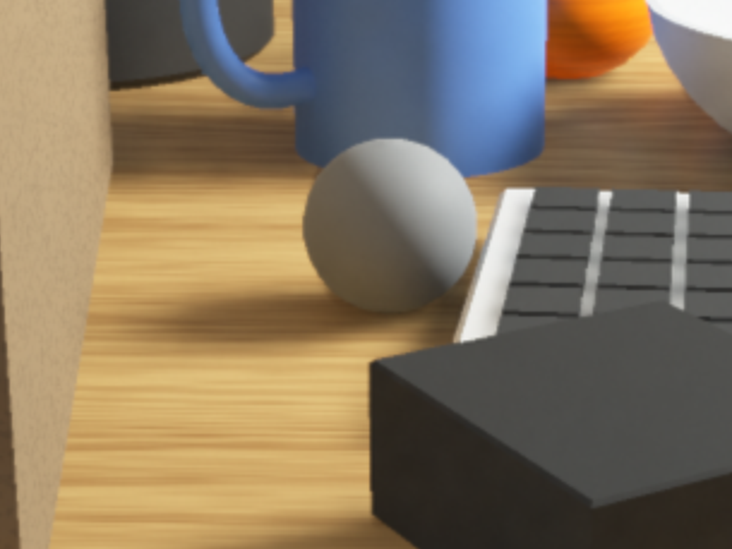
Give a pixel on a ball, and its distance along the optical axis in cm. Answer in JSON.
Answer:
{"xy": [390, 226], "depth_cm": 51.4}

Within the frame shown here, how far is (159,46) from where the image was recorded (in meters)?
0.737

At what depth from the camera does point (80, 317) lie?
1.695 feet

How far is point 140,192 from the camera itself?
2.074 ft

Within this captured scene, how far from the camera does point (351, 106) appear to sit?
63.9 centimetres

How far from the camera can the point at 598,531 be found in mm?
361
